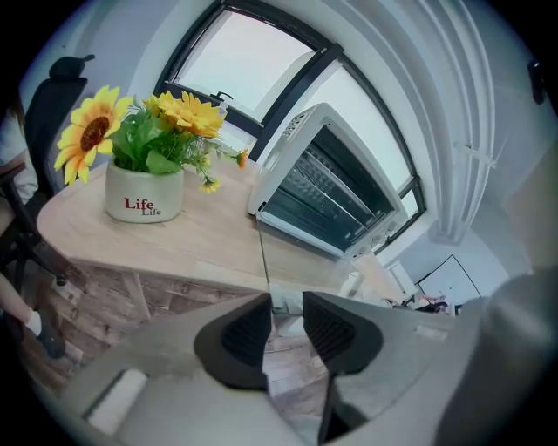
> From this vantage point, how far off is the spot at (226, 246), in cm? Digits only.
20.7
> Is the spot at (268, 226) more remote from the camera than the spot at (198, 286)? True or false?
true
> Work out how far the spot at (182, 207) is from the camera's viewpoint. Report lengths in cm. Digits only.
20.0
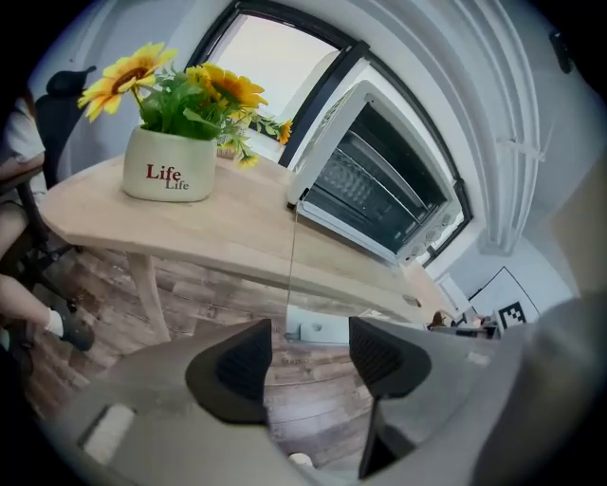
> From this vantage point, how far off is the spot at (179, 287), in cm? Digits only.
58.9
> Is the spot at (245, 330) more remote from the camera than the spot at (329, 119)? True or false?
false
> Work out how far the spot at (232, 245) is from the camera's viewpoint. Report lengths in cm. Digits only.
14.0
